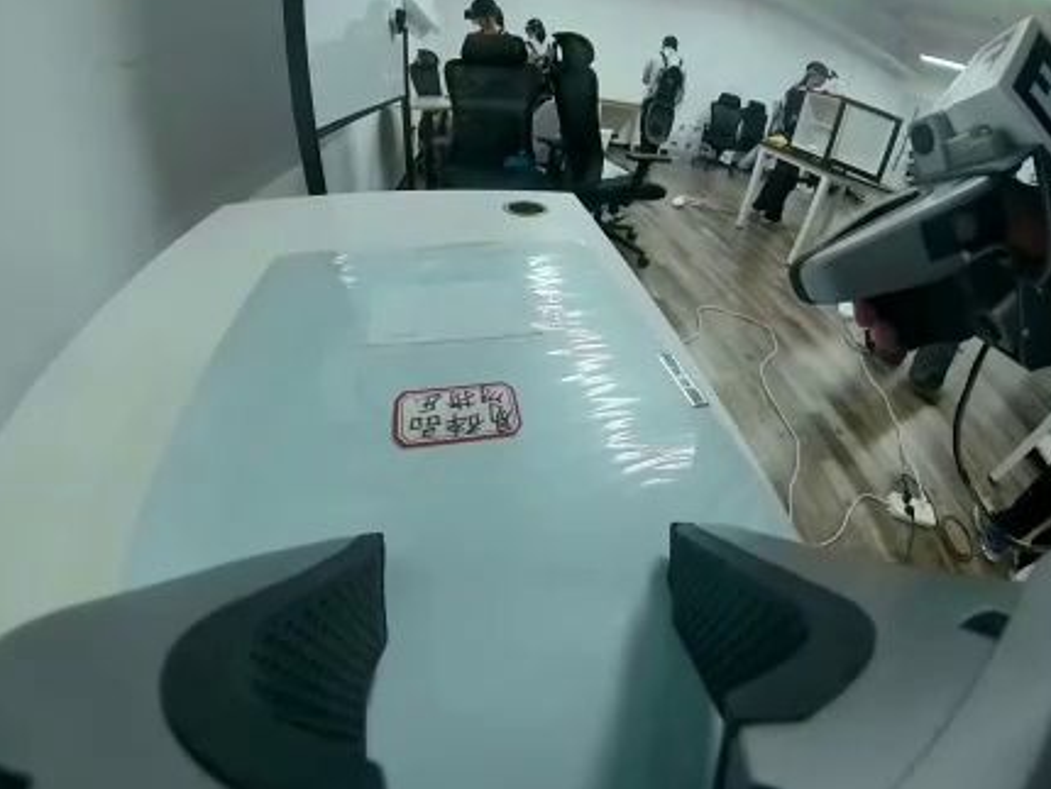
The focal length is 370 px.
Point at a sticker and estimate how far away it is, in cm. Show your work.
Position in the image: (460, 416)
Opposite edges: (393, 422), (519, 406)
Apparent span = √((519 - 393)² + (422 - 406)²) = 127 px
True span ≈ 7.5 cm
Depth = focal length × true span / apparent span = 370 × 7.5 / 127 = 21.9 cm
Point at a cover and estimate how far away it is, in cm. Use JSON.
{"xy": [475, 328], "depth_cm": 28.0}
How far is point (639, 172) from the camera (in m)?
1.64
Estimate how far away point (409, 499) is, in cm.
16.9
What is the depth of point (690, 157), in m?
4.24
